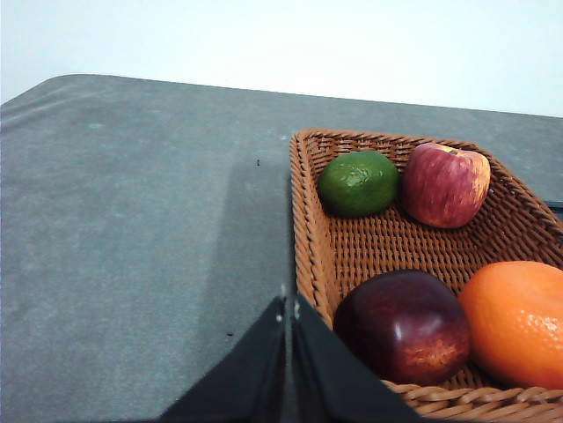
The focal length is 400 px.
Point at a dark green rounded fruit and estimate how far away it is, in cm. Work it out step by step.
Pixel: (358, 182)
Opposite edges: (350, 152), (369, 215)
Span in the image = √((369 - 350)² + (215 - 152)²) = 66 px
Real span ≈ 5.8 cm
Depth = focal length × real span / span in the image = 400 × 5.8 / 66 = 35.2 cm
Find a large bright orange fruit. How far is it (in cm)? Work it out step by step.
Pixel: (515, 322)
Opposite edges: (510, 262), (510, 382)
Span in the image = 382 - 262 = 120 px
Real span ≈ 6.7 cm
Depth = focal length × real span / span in the image = 400 × 6.7 / 120 = 22.3 cm
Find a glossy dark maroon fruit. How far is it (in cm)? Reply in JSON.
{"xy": [404, 325], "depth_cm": 19.1}
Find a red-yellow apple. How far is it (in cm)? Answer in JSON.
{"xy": [446, 184], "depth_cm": 32.7}
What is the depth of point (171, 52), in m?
0.675
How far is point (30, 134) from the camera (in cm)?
47.5
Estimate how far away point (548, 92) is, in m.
0.719
